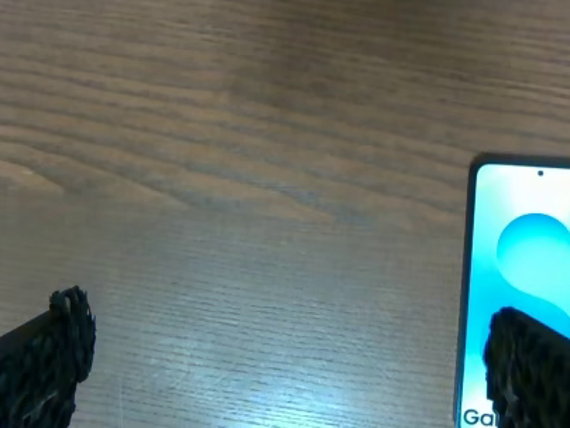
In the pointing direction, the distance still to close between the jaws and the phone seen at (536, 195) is 6.1 inches.
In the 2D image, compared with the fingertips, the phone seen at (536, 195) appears higher.
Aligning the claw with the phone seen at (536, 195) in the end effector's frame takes 5.5 inches right and 2.0 inches down.
